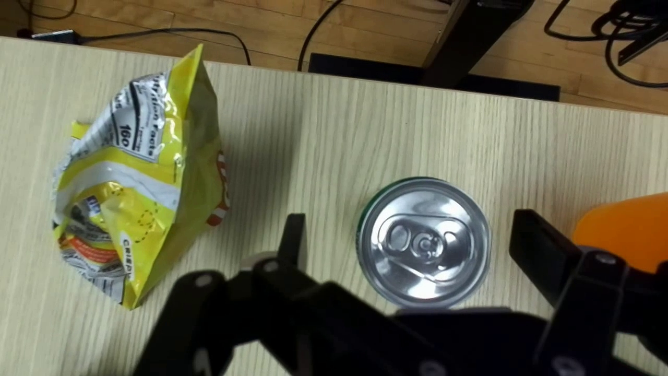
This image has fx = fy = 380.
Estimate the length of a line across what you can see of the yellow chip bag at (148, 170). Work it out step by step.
Actual size ≈ 12.3 cm
Endpoints: (63, 258), (217, 101)
Size in the image = √((217 - 63)² + (258 - 101)²) = 220 px
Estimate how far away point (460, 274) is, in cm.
15.2
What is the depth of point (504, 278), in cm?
26.0
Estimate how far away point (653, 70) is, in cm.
101.8
